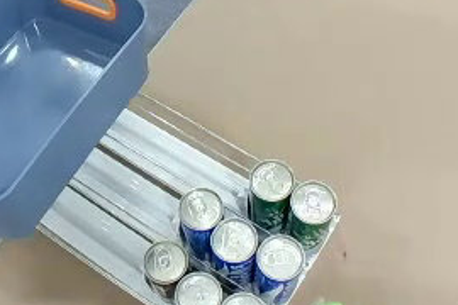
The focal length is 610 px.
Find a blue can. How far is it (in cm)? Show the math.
Position in the image: (234, 239)
Opposite edges: (212, 254), (255, 254)
Size in pixels = 255 - 212 = 43 px
Physical size ≈ 4.6 cm
Distance from the camera = focal length * physical size / size in pixels = 610 * 4.6 / 43 = 65.3 cm
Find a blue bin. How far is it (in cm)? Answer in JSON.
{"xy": [19, 87], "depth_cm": 74.6}
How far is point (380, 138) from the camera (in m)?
0.833
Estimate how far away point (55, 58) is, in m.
0.767
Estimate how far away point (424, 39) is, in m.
0.897
